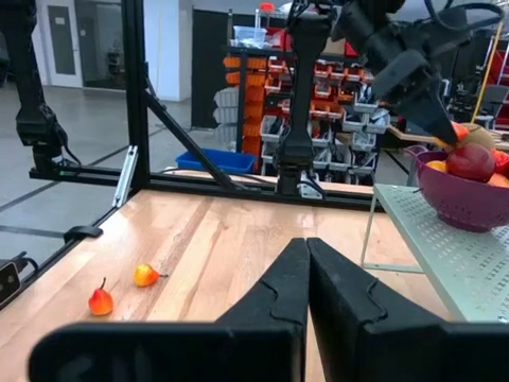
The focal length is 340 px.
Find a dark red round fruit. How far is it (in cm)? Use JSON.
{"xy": [471, 162], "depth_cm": 36.4}
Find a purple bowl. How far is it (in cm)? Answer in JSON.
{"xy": [477, 206], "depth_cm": 36.9}
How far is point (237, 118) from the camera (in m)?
3.11
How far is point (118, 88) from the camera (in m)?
5.37
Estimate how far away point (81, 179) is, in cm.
87.6
